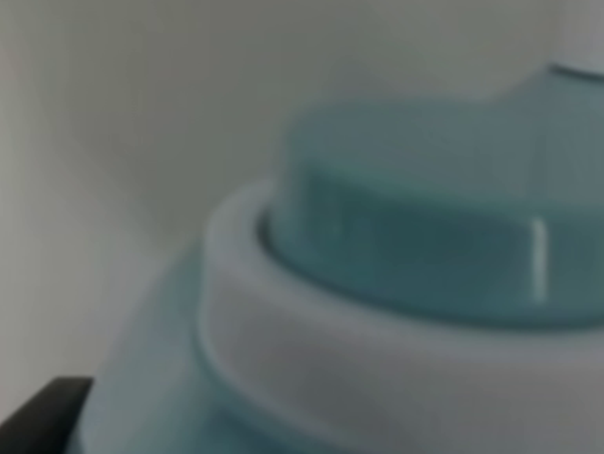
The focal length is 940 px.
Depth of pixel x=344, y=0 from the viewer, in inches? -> Depth: 5.7 inches.
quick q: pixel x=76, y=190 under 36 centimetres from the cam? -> yes
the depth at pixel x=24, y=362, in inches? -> That's 6.4 inches.
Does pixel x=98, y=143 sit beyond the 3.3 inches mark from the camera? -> yes
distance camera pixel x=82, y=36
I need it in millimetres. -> Pixel x=82, y=36 sits about 152 millimetres away.
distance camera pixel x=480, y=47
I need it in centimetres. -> Looks like 14.1 centimetres.
